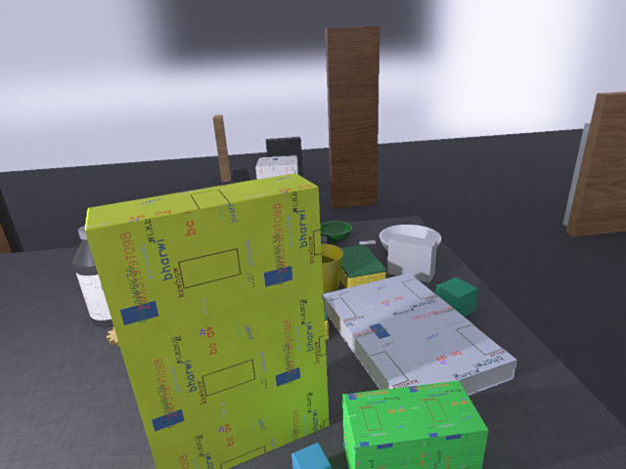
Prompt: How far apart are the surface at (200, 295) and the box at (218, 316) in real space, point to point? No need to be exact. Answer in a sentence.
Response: distance from the surface at (200, 295) to the box at (218, 316) is roughly 1 inch

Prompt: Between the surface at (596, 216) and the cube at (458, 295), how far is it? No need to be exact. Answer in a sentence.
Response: The straight-line distance between the cube at (458, 295) and the surface at (596, 216) is 92 inches.

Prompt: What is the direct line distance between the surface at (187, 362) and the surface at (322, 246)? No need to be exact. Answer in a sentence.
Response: From the surface at (187, 362) to the surface at (322, 246) it is 16 inches.

